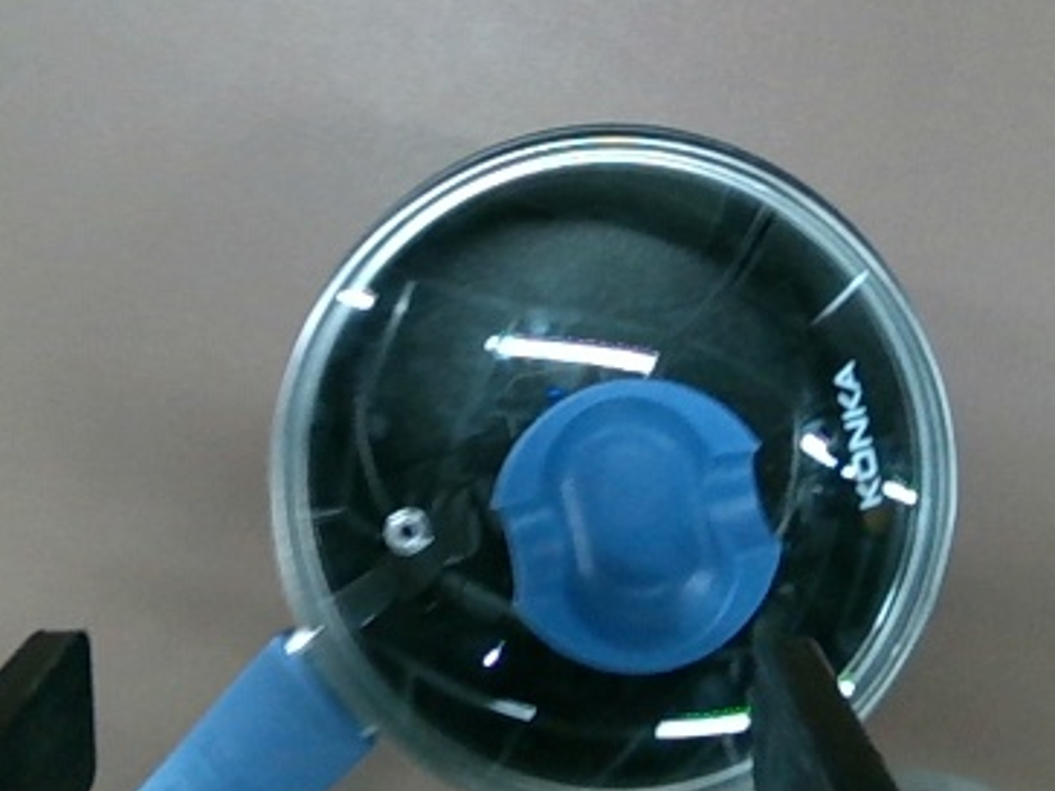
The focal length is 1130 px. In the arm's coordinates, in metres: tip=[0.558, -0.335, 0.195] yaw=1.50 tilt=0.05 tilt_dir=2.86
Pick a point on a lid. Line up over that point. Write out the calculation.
Lid: pixel (615, 395)
Going straight down, the gripper lands at: (453, 471)
Error right in the image ~ 0.036 m
Error up in the image ~ 0.025 m
Image right, in the arm's axes = (cos(yaw), sin(yaw)) = (cos(1.50), sin(1.50)) = (0.071, 0.997)
Image up, in the arm's axes = (-sin(yaw), cos(yaw)) = (-0.997, 0.071)
Move = error right * image right + error up * image up = 0.036 * (0.071, 0.997) + 0.025 * (-0.997, 0.071) = (-0.022, 0.038) m
Goal = tip + move = (0.558, -0.335) + (-0.022, 0.038) = (0.536, -0.297) m
Distance to move = sqrt((-0.022)**2 + 0.038**2) = 0.044 m
Already lined up (within 0.02 m)? 0.044 >= 0.02, so no
